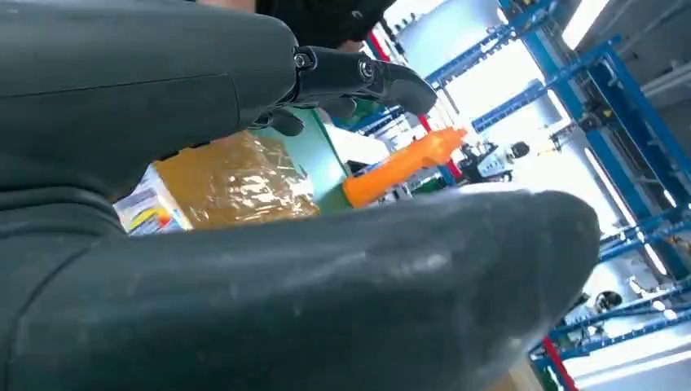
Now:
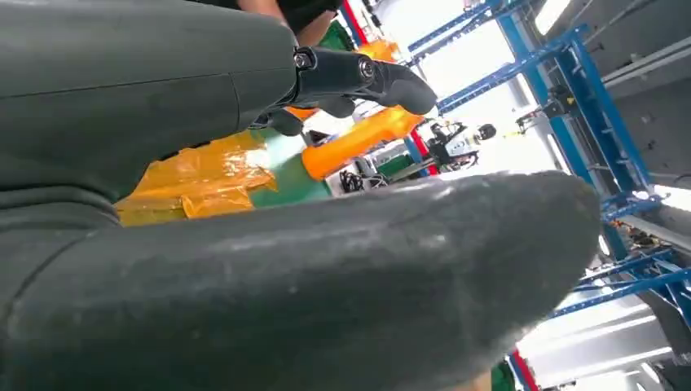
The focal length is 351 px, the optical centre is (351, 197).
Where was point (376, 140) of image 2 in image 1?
[416, 167]
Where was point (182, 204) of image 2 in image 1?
hidden
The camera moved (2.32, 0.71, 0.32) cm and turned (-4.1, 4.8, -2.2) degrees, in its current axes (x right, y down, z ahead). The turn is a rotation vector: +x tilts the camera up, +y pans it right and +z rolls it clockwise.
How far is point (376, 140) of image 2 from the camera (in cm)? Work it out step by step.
Match in image 1: (416, 167)
Lens distortion: small
With the camera's turn undone = (416, 167) rotated by (4.1, -4.8, 2.2) degrees = (388, 144)
Disparity in x = 388 − 376 = 12 px
Pixels from centre = 388 − 351 = 37 px
Depth = (focal length × move right − pixels from centre × move ahead) / disparity = (351 × 2.32 − 37 × 0.32) / 12 = (814.32 − 11.84) / 12 = 802.48 / 12 = 66.9 cm
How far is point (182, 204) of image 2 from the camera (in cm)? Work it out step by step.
Match in image 1: hidden, so can't triangulate
Estimated depth ≈ 36.7 cm
